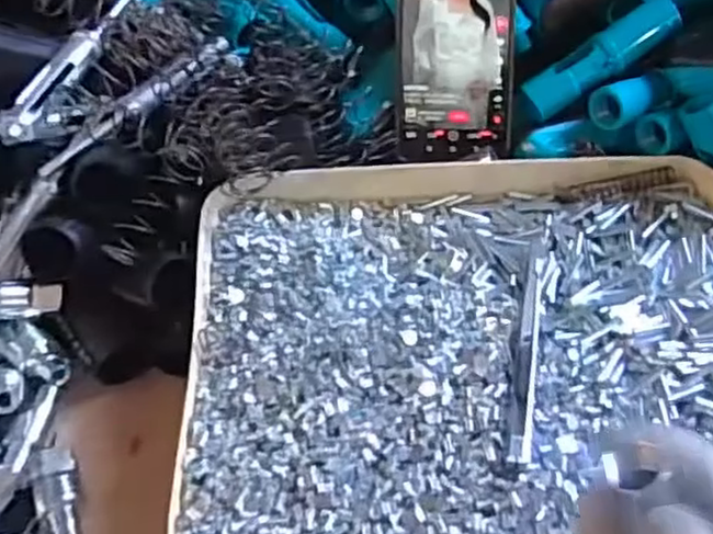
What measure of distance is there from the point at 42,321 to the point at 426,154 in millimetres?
242

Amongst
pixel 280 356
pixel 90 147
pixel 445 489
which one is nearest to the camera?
pixel 445 489

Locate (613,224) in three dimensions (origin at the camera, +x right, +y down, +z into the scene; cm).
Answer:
(16.6, -2.6, 47.1)

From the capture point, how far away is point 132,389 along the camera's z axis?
0.478 meters

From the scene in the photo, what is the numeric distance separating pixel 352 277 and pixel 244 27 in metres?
0.181

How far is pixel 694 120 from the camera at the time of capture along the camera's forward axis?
0.457 meters

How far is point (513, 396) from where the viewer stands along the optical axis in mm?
393

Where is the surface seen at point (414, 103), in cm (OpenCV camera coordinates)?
(3.8, -10.7, 49.0)

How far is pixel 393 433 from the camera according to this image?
39.0cm

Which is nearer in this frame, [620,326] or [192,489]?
[192,489]

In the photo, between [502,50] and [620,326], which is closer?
[620,326]

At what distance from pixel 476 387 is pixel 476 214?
0.438 ft

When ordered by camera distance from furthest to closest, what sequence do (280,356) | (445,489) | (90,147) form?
1. (90,147)
2. (280,356)
3. (445,489)

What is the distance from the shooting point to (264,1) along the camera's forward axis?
506 mm

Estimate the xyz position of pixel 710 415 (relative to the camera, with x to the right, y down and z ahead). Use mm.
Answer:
(185, 78, 386)

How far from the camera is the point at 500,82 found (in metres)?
0.490

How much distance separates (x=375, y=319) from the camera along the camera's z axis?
429 mm

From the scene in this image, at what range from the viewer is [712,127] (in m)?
0.454

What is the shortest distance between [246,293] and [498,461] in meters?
0.166

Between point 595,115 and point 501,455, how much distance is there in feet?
0.774

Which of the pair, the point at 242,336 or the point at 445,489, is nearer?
the point at 445,489

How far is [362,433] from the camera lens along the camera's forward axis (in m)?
0.390

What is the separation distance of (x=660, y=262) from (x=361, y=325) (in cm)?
18.5
